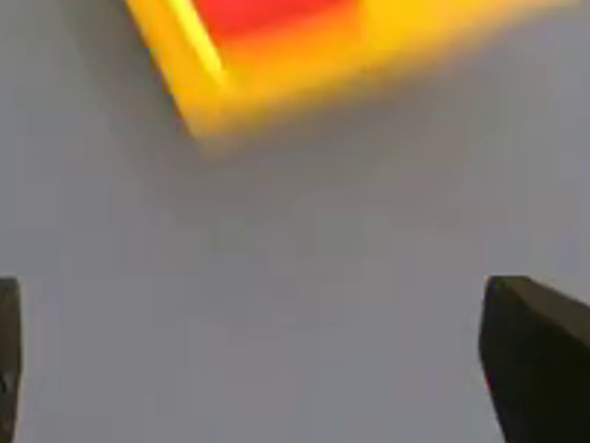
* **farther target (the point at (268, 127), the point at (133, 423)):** The point at (268, 127).
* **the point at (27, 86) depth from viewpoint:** 257 millimetres.
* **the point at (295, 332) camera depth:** 253 millimetres.
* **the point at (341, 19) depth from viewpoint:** 274 millimetres.
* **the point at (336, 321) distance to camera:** 257 millimetres.
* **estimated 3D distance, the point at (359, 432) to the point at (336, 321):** 29 millimetres.
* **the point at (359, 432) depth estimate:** 248 millimetres.
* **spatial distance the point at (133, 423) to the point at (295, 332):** 49 millimetres.
